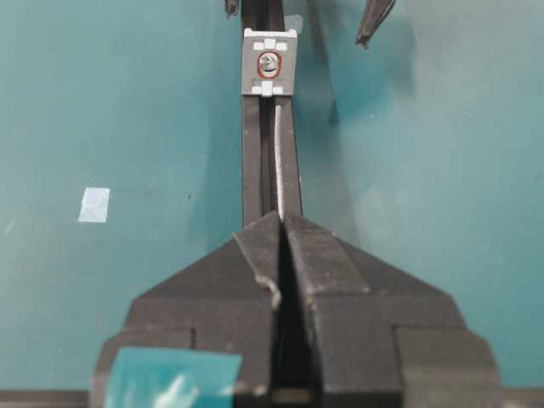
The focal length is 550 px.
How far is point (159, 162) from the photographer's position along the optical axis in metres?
0.239

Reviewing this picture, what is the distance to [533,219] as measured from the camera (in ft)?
0.762

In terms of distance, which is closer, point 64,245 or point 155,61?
point 64,245

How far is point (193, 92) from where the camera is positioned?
268 mm

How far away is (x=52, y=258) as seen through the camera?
20.7 cm

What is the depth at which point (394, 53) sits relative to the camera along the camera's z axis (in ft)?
0.975

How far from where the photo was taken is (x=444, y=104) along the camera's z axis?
10.79 inches

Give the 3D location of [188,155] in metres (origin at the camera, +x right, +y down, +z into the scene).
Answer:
(-0.035, -0.025, 0.243)

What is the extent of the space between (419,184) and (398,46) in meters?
0.099

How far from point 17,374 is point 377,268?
13.7cm

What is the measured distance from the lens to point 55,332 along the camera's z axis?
190 millimetres

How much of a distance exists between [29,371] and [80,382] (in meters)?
0.018

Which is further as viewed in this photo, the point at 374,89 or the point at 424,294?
the point at 374,89

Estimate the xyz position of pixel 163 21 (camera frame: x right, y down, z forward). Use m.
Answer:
(-0.057, -0.104, 0.302)

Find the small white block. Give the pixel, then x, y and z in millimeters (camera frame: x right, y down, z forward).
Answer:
[269, 71], at (1, -52, 205)

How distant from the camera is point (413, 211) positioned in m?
0.231

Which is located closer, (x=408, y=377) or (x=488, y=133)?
(x=408, y=377)

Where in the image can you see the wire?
(278, 162)
